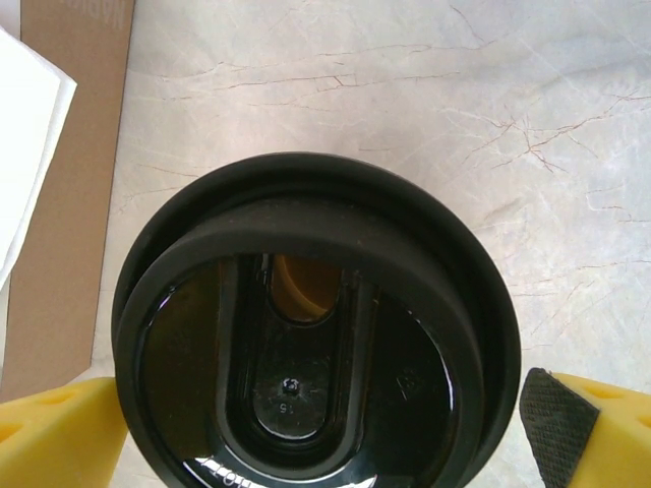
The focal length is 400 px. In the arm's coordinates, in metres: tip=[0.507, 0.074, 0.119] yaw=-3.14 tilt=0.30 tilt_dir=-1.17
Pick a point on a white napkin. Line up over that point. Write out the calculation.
White napkin: at (37, 90)
Where the gripper would land: (327, 396)
Gap right in the picture ≈ -0.099 m
Gap up in the picture ≈ 0.079 m
Picture right, in the arm's axes = (cos(yaw), sin(yaw)) = (cos(-3.14), sin(-3.14)) = (-1.000, -0.002)
Picture up, in the arm's axes = (-sin(yaw), cos(yaw)) = (0.002, -1.000)
Move = gap right × picture right + gap up × picture up = -0.099 × (-1.000, -0.002) + 0.079 × (0.002, -1.000) = (0.099, -0.079) m
Goal = tip + move = (0.507, 0.074) + (0.099, -0.079) = (0.606, -0.005) m
Length of the move = √(0.099² + (-0.079)²) = 0.127 m
Lined up already (within 0.02 m)? 0.127 ≥ 0.02, so no
